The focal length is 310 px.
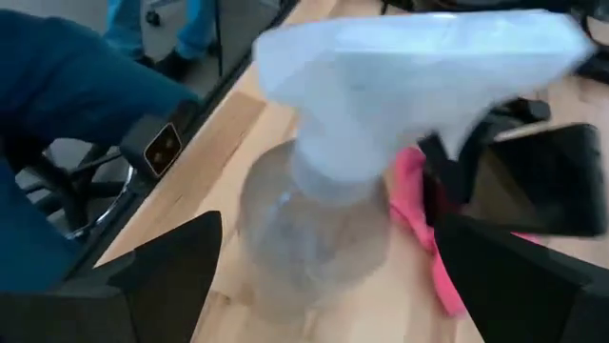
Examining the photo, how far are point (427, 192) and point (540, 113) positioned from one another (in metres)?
0.12

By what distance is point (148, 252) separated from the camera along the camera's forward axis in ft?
0.23

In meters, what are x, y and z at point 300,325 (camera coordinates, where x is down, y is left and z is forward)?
(0.134, 0.003, 0.269)

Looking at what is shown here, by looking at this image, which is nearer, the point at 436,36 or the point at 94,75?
the point at 436,36

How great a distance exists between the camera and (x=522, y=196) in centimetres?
22.4

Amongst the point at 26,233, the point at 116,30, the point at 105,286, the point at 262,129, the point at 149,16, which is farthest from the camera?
the point at 149,16

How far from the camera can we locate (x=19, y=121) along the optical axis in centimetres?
51.3

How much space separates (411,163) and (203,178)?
228 mm

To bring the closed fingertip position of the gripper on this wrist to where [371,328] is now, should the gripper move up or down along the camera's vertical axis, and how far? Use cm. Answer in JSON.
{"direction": "down", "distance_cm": 12.1}

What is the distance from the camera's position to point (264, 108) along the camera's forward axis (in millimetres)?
382

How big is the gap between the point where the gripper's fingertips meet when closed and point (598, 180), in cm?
18.8

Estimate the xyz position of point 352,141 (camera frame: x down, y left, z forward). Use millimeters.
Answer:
(-11, -18, 114)

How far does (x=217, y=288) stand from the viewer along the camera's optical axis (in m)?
0.28

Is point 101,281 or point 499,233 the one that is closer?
point 101,281

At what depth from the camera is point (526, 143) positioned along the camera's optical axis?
0.22m

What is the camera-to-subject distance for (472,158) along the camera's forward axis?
0.888 feet

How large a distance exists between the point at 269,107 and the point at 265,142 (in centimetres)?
5.3

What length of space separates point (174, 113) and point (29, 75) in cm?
37.1

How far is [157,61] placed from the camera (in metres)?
1.45

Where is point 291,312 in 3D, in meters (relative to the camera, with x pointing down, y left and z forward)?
(0.124, 0.010, 0.273)

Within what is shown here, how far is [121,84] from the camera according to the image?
0.56 metres

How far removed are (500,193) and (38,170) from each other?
44.09 inches

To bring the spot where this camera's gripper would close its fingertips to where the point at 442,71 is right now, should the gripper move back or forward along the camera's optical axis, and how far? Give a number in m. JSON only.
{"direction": "back", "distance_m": 0.020}

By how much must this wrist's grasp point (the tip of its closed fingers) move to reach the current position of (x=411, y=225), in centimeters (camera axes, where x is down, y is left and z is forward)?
(3.7, -10.3, 21.3)

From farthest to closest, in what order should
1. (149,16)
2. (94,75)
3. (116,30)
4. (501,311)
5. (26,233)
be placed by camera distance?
(149,16) → (116,30) → (94,75) → (26,233) → (501,311)

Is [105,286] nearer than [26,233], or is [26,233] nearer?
[105,286]

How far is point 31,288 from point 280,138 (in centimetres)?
39.5
